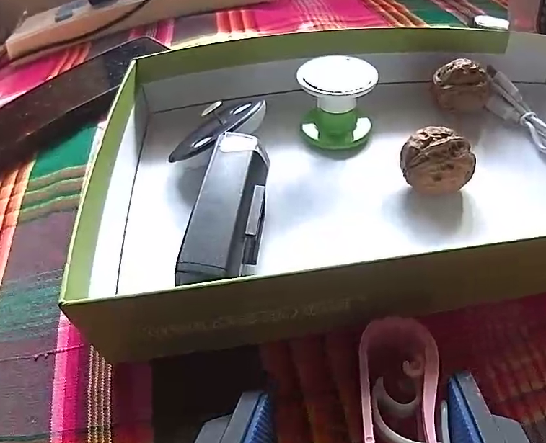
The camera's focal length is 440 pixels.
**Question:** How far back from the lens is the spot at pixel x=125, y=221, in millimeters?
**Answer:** Roughly 177 mm.

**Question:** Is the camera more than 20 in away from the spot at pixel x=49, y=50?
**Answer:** No.

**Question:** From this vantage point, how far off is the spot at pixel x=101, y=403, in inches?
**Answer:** Roughly 5.1 in.

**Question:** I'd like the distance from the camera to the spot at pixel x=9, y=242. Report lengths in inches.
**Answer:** Roughly 7.3 in.

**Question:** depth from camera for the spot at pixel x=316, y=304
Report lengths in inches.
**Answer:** Roughly 4.8 in.

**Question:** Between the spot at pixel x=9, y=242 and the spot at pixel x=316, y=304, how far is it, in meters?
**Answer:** Roughly 0.155 m.

